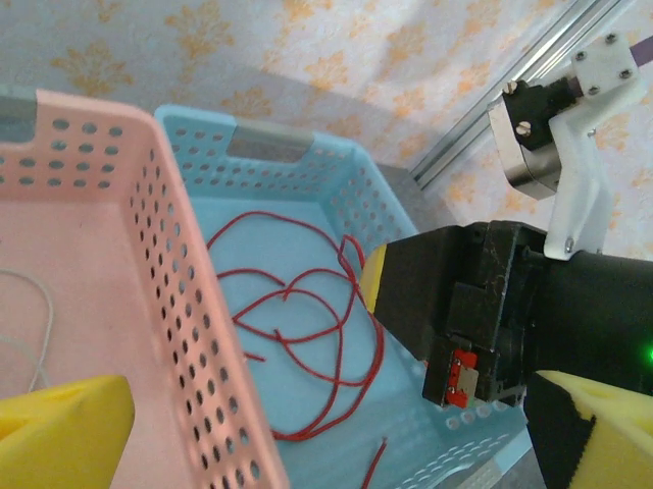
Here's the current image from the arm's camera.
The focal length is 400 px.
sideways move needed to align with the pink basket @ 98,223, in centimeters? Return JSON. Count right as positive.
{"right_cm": -16.2}
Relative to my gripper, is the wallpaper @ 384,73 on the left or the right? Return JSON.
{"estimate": "right"}
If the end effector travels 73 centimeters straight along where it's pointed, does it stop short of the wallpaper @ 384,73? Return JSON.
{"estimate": false}
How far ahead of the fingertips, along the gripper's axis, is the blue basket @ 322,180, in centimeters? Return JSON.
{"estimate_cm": 33.1}
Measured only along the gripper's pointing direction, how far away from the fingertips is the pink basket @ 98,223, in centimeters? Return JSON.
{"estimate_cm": 18.9}
